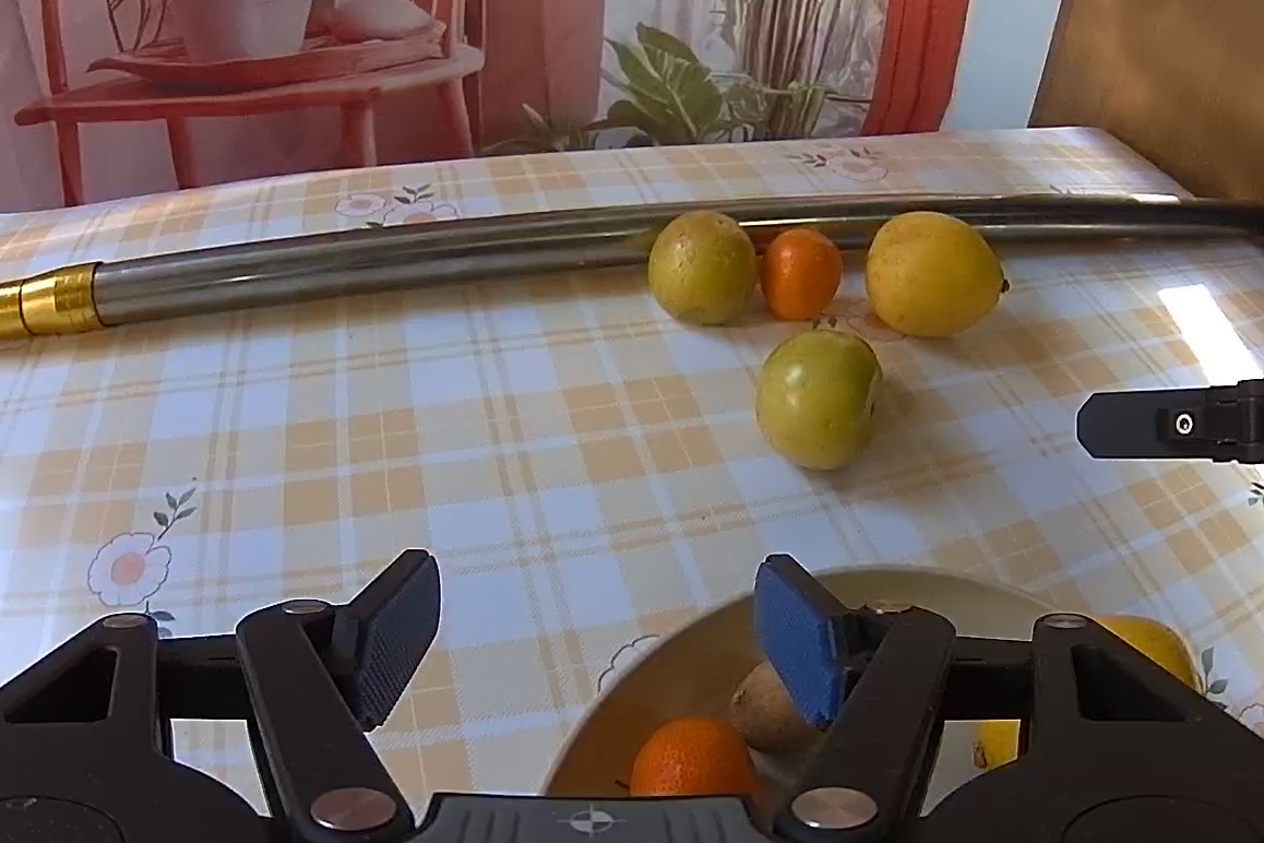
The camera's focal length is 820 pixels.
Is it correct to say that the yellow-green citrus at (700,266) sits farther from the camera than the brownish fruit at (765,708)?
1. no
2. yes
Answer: 2. yes
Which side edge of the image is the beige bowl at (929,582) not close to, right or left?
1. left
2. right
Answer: 1. left
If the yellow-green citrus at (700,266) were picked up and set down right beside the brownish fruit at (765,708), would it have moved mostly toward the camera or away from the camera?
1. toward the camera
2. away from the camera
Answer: 1. toward the camera
